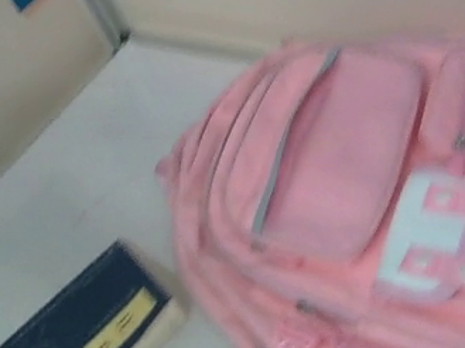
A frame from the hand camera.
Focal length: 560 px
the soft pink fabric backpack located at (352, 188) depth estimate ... 471 millimetres
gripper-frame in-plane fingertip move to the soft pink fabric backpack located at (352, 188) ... 130 millimetres right; 210 millimetres down
